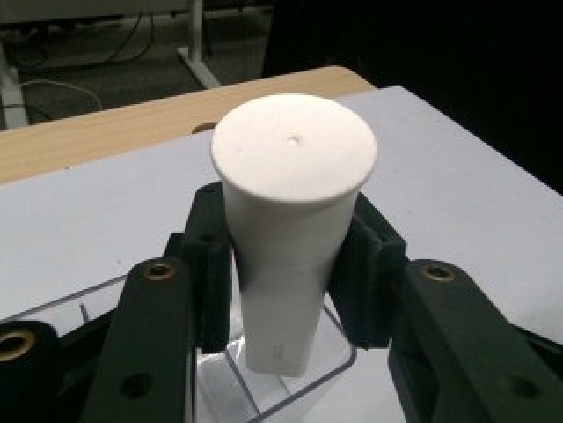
pixel of the white tapered tube: (291, 230)
